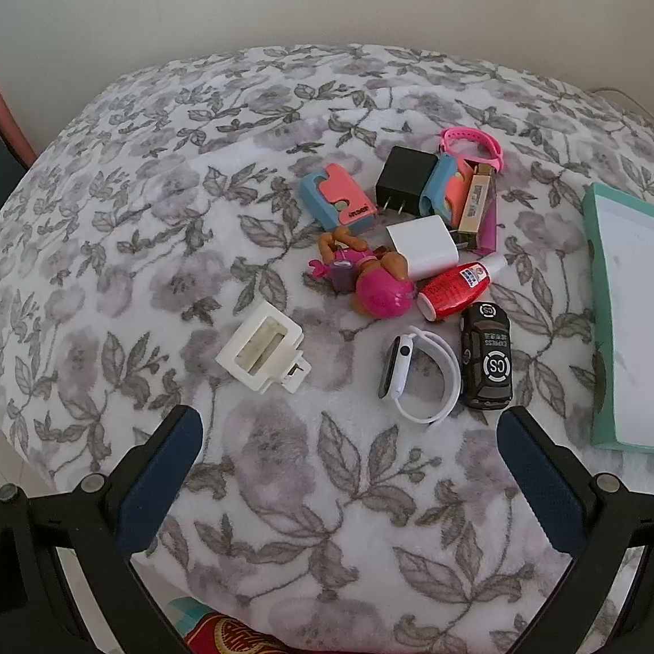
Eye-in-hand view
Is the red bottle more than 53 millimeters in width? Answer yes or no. No
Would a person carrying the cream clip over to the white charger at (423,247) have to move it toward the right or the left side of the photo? Right
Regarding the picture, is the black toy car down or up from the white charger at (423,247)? Down
